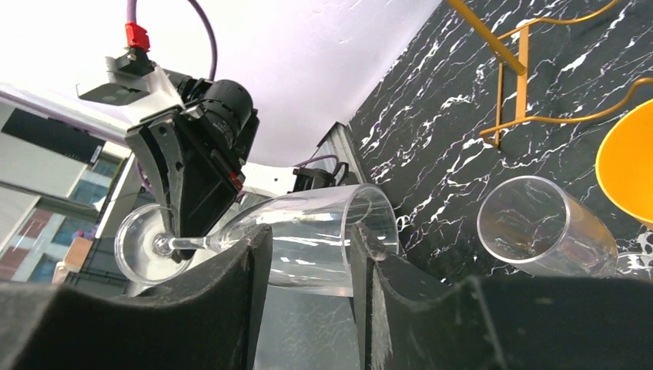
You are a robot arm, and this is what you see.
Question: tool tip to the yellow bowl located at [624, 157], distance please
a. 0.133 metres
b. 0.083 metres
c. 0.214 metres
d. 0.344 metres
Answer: c

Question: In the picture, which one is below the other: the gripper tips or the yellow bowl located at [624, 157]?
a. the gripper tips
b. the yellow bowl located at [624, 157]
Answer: a

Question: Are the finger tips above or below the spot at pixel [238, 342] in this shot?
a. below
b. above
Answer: b

